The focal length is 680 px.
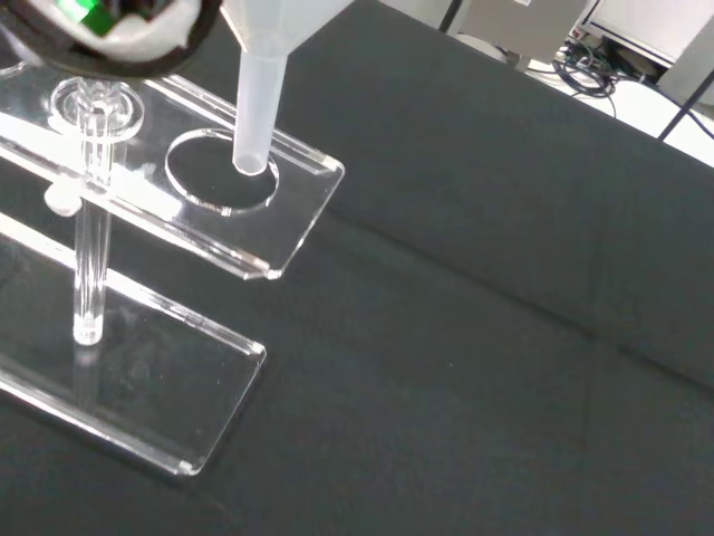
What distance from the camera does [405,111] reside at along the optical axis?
670mm

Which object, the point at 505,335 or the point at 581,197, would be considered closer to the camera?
the point at 505,335

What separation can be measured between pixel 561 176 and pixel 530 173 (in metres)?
0.038

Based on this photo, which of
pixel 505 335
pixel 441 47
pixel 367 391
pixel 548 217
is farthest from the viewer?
pixel 441 47

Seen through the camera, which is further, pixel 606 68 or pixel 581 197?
pixel 606 68

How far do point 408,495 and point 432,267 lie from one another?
19.3cm

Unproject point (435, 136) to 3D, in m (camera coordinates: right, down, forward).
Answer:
(0.073, -0.129, 0.662)

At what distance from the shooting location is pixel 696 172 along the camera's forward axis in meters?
0.782

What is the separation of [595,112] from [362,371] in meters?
0.485

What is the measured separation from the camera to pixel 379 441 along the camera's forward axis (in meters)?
0.443

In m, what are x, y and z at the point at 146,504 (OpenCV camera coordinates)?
(-0.116, 0.128, 0.374)

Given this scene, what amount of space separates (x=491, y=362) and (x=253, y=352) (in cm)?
18.1

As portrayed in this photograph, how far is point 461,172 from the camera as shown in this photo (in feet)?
2.104

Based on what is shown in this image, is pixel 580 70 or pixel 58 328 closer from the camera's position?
pixel 58 328

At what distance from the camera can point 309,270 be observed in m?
0.509

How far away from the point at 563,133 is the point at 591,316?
24.6 centimetres

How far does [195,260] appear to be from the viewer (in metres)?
0.480

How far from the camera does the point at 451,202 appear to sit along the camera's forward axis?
61.0 centimetres

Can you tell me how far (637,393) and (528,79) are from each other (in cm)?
39.5

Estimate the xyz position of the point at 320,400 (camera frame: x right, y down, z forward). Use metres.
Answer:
(-0.026, 0.086, 0.447)

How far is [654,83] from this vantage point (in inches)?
86.03

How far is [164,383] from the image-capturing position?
418 mm

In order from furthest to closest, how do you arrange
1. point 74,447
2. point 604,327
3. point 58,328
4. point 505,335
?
1. point 604,327
2. point 505,335
3. point 58,328
4. point 74,447
